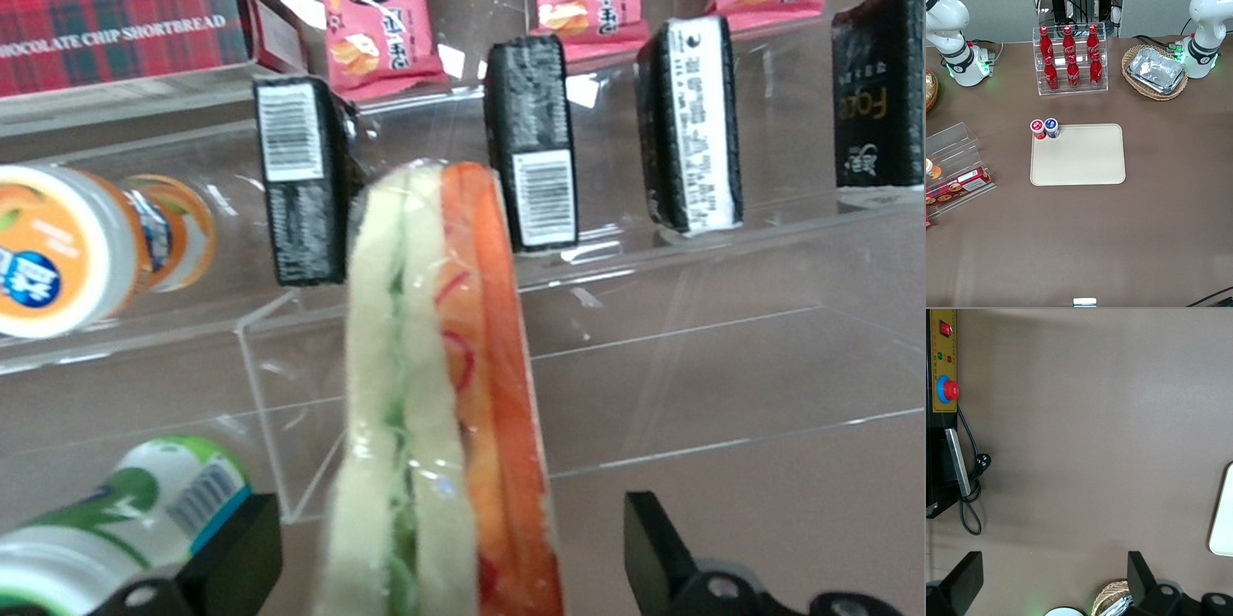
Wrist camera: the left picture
tool-frame planar fingertip move to the sandwich located at (442, 433): Left 3 mm; up 20 mm
the sandwich located at (442, 433) camera range: 145 mm
